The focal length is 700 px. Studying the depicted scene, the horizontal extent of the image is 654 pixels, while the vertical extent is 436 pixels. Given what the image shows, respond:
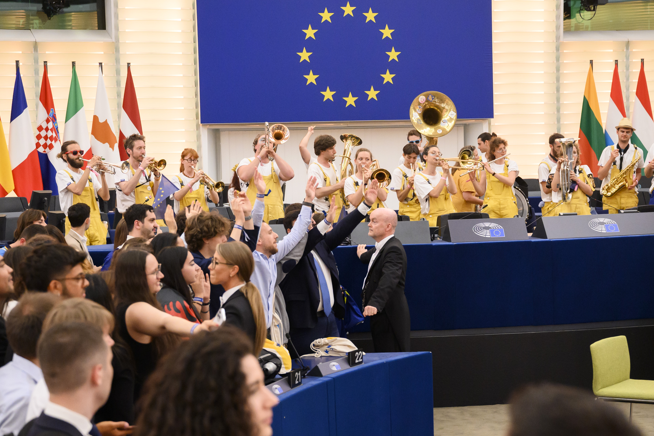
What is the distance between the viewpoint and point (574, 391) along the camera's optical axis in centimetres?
120

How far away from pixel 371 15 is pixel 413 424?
9252mm

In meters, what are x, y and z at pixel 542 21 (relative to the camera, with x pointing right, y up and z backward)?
(4.16, 3.79, -13.68)

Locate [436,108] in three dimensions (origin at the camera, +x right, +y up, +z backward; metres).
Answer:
(1.45, 1.45, -9.30)

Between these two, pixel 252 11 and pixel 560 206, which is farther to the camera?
pixel 252 11

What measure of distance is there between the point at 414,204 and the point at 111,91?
22.9 ft

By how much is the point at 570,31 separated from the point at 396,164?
442cm

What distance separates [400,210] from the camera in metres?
8.35

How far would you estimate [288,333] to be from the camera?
15.5 feet

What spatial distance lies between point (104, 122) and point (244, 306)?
9138 millimetres

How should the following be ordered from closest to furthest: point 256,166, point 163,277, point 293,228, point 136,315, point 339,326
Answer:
point 136,315, point 163,277, point 293,228, point 339,326, point 256,166

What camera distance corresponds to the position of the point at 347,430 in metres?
4.22

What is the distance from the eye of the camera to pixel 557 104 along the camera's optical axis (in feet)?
45.4

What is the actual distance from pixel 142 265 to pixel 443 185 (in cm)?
528

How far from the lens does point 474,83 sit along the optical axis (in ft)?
41.9

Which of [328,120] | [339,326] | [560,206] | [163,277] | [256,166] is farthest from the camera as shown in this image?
[328,120]

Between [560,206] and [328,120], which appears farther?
[328,120]

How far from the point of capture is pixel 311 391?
3.88 meters

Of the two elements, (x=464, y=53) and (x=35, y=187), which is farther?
(x=464, y=53)

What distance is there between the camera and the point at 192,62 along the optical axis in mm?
12803

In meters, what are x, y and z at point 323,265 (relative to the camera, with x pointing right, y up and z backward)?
(-0.02, -0.34, -5.03)

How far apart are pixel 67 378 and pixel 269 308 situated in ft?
7.60

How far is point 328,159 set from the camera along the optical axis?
741cm
